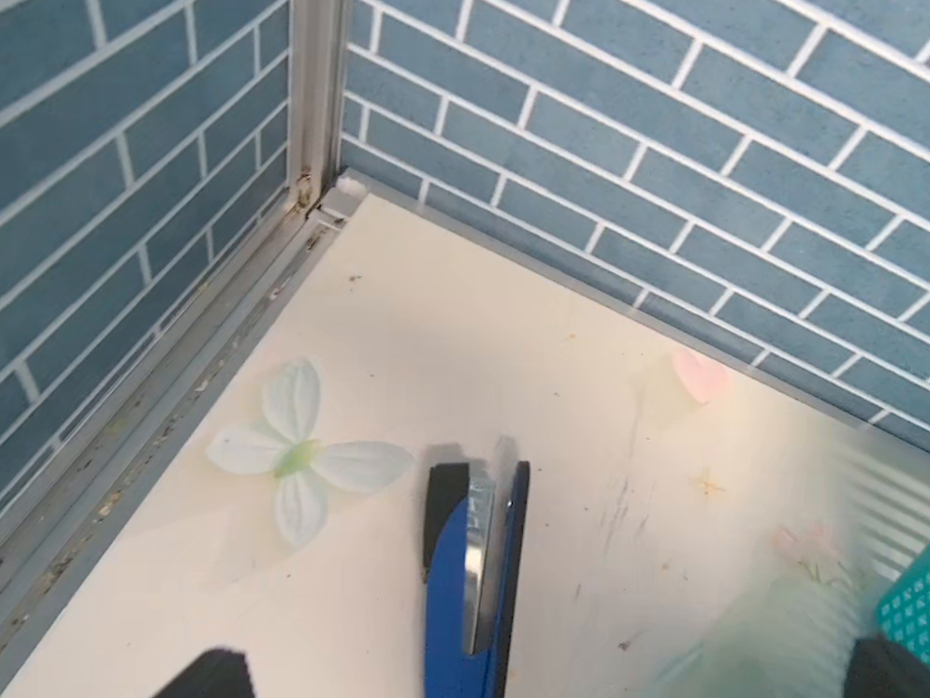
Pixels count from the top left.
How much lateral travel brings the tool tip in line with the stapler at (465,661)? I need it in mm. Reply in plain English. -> The side-to-side move that centers the gripper on the stapler at (465,661) is 43 mm left.
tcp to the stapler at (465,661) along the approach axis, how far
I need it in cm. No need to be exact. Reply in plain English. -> Looking down the gripper's axis, the fingertips are behind the stapler at (465,661) by 15 cm.
